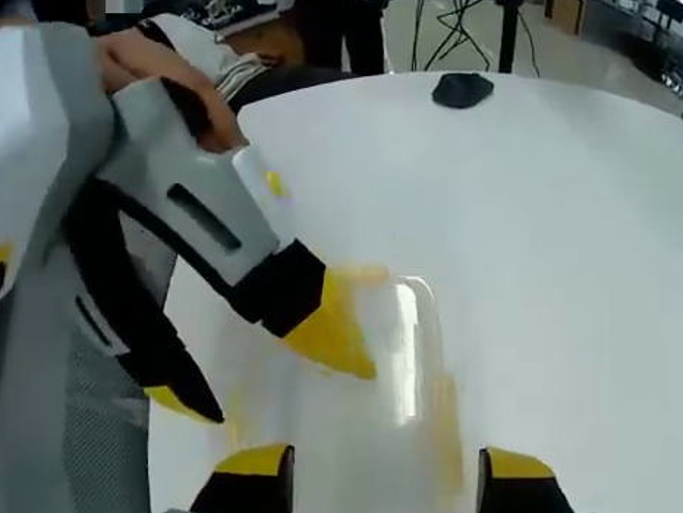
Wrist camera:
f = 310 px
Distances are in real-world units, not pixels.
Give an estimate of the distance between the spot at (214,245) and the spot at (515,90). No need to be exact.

19 in

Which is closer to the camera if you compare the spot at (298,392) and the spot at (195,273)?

the spot at (298,392)

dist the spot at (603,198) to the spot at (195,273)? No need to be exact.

17 in

